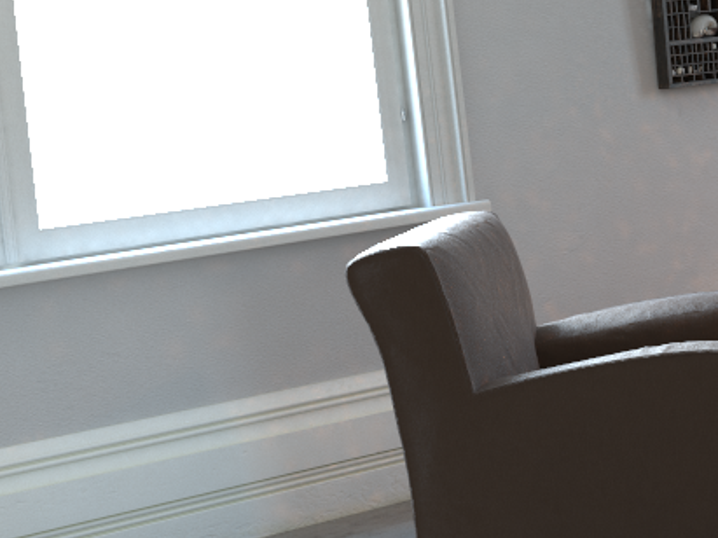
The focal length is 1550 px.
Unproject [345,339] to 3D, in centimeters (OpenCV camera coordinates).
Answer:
(-4, 19, 424)

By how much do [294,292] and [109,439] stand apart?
61cm

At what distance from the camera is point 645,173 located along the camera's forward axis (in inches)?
183

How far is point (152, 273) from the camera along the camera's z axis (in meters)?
4.00

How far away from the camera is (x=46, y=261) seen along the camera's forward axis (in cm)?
394

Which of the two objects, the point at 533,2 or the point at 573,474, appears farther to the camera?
the point at 533,2

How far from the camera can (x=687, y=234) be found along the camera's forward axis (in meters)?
4.73

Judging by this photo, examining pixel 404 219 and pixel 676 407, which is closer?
pixel 676 407

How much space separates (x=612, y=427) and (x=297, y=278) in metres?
1.45

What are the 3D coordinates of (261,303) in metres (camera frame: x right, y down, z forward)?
(-0.26, 0.09, 4.13)

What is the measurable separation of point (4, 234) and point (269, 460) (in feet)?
2.94

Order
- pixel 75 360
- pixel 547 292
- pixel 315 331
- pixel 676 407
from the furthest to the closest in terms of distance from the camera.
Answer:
pixel 547 292, pixel 315 331, pixel 75 360, pixel 676 407

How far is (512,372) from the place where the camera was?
321 centimetres

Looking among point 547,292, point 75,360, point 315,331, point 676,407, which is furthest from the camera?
point 547,292

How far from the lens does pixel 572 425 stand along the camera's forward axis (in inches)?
115

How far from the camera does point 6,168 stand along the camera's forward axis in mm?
3858

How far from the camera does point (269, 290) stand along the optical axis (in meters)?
4.14

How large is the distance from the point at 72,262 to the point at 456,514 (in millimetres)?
1318

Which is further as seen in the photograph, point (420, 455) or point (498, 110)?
point (498, 110)

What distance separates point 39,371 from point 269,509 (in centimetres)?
70

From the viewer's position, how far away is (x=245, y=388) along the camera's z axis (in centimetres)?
412

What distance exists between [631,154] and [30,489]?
1.98 m

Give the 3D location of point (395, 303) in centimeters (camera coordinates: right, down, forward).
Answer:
(7, 6, 298)
